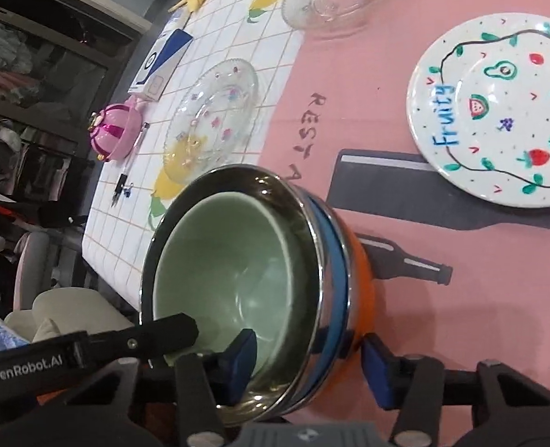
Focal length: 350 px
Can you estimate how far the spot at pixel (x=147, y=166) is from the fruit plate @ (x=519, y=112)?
42.7 centimeters
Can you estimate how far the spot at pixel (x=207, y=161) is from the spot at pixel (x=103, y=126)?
24.1 centimeters
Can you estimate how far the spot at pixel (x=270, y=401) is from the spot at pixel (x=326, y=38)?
29.9 centimeters
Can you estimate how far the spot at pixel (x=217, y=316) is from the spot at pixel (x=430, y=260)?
12.5 centimeters
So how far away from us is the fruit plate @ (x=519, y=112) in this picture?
16.5 centimeters
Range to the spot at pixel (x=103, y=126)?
47.1 centimeters
